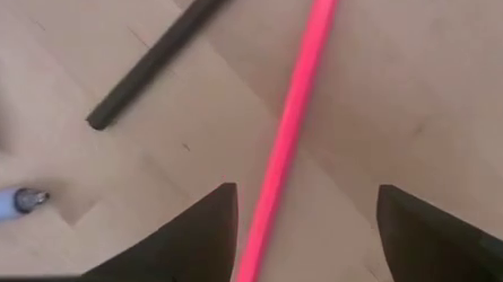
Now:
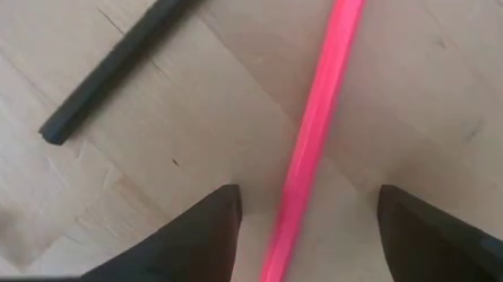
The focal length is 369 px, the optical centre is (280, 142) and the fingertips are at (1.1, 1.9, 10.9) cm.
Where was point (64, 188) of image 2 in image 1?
[105, 164]
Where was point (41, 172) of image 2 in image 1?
[87, 150]
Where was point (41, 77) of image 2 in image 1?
[89, 80]
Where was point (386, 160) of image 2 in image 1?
[348, 148]
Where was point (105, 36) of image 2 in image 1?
[135, 50]
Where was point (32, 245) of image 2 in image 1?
[80, 205]
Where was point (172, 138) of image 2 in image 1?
[183, 127]
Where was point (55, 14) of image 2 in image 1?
[101, 34]
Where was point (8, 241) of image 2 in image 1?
[63, 201]
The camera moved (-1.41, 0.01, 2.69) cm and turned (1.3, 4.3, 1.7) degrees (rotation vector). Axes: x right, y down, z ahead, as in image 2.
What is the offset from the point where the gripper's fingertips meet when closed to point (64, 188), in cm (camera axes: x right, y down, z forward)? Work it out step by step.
Same point in image 1: (105, 164)
Lens distortion: small
Corrected for the turn = (105, 164) rotated by (-1.3, -4.3, -1.7) degrees = (70, 179)
Disparity in y = 179 − 188 = -9 px, too small to triangulate
Depth ≈ 10.0 cm
Right of the camera = (x − centre x) × depth ÷ focal length = (64 − 280) × 10.0 ÷ 369 = -5.9 cm
Down from the camera = (y − centre y) × depth ÷ focal length = (188 − 142) × 10.0 ÷ 369 = 1.2 cm
From the fingertips = (right, down, depth) − fingertips = (-5.9, 1.2, 10.0) − (1.1, 1.9, 10.9) = (-7.0, -0.7, -0.9) cm
If I closed now, would that point be between the fingertips? no
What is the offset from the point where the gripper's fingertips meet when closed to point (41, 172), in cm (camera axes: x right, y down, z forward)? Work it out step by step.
Same point in image 1: (87, 150)
Lens distortion: small
Corrected for the turn = (87, 150) rotated by (-1.3, -4.3, -1.7) degrees = (50, 165)
Disparity in x = 50 − 41 = 9 px, too small to triangulate
Depth ≈ 9.9 cm
Right of the camera = (x − centre x) × depth ÷ focal length = (41 − 280) × 9.9 ÷ 369 = -6.4 cm
Down from the camera = (y − centre y) × depth ÷ focal length = (172 − 142) × 9.9 ÷ 369 = 0.8 cm
From the fingertips = (right, down, depth) − fingertips = (-6.4, 0.8, 9.9) − (1.1, 1.9, 10.9) = (-7.5, -1.1, -1.0) cm
If I closed now, would that point be between the fingertips? no
